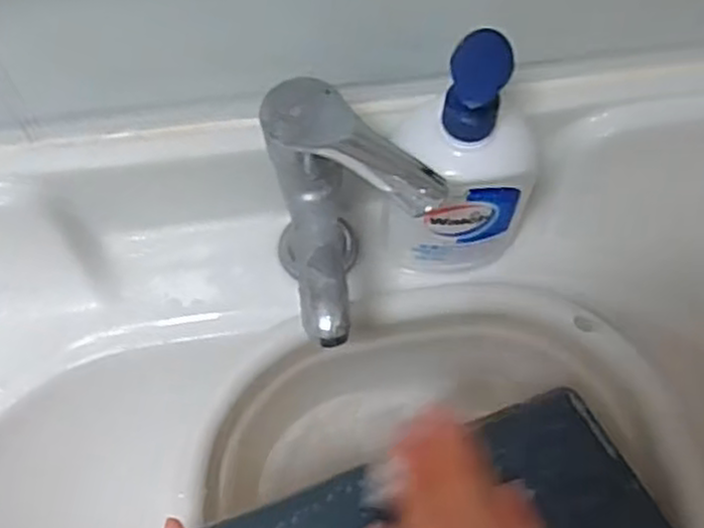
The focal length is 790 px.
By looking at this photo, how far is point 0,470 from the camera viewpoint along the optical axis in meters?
0.528

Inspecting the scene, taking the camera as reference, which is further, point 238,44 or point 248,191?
point 248,191

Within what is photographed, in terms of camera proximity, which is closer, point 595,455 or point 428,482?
point 428,482

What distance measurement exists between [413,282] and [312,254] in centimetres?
15.3

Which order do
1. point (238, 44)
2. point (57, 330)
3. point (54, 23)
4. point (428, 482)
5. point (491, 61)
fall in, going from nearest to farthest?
point (428, 482)
point (491, 61)
point (54, 23)
point (238, 44)
point (57, 330)

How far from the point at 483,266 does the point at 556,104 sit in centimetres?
12.4

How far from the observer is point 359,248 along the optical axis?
0.573 m

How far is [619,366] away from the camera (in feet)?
1.643

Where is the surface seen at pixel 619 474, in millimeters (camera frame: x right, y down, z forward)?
(145, 114, 430)

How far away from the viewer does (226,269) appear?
22.37 inches

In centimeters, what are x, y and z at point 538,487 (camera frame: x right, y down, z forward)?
(9.4, 11.3, 40.2)

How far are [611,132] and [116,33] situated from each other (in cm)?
33.0

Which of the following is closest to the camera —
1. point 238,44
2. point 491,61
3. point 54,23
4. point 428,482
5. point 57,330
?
point 428,482

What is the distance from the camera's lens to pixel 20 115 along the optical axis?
19.25 inches

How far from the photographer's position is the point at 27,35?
445 millimetres

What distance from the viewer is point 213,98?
51.7 cm

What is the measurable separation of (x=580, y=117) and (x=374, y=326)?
0.656 ft

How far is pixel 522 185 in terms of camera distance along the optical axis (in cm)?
48.2

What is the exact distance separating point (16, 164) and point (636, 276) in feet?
1.428

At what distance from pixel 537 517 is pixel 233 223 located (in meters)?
0.300

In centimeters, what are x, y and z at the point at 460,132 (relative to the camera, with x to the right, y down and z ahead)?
(6.0, -7.3, 43.8)

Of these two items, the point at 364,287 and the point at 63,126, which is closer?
the point at 63,126

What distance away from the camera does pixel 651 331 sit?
553 millimetres
